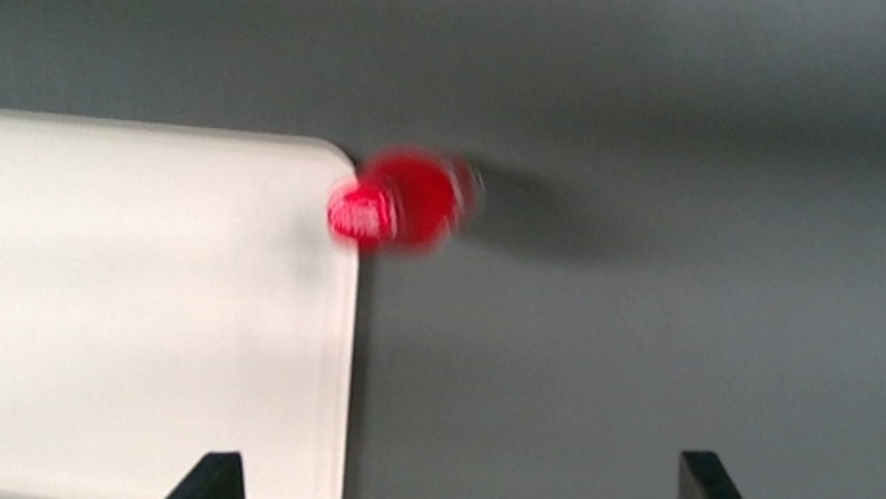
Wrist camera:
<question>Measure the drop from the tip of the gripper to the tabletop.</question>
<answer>314mm.</answer>
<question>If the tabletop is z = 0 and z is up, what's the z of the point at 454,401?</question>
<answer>0mm.</answer>
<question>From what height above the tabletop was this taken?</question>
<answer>463mm.</answer>
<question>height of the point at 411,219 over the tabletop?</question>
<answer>147mm.</answer>
